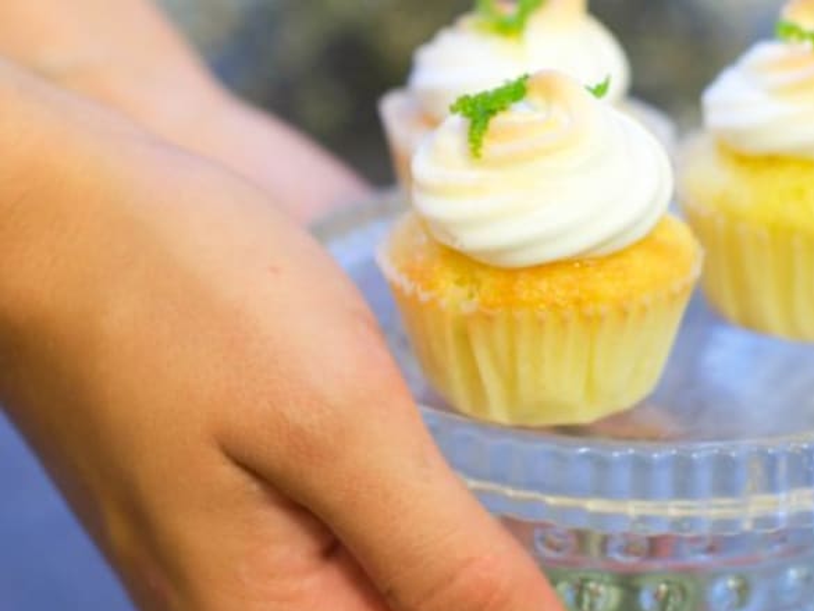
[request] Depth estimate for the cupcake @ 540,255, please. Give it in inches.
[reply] Estimated at 17.2in.
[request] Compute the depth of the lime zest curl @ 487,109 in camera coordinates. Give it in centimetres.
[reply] Approximately 44.2cm.
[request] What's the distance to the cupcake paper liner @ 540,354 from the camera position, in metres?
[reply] The cupcake paper liner @ 540,354 sits about 0.457m away.
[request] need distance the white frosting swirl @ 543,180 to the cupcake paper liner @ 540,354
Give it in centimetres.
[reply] My estimate is 4.0cm.
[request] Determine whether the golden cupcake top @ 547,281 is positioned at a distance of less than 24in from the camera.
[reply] yes
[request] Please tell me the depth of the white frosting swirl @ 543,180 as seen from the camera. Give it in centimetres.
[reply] Roughly 43.8cm from the viewpoint.
